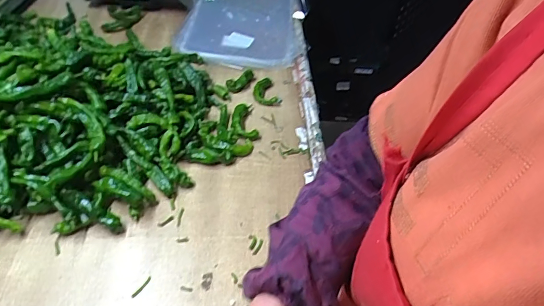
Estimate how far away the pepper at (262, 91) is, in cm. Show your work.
Opposite edges: (262, 78), (276, 105)
Real span ≈ 6.5 cm
Apparent span = √((276 - 262)² + (105 - 78)²) = 30 px
Focal length ≈ 410 px
Depth = focal length × real span / apparent span = 410 × 6.5 / 30 = 88.8 cm
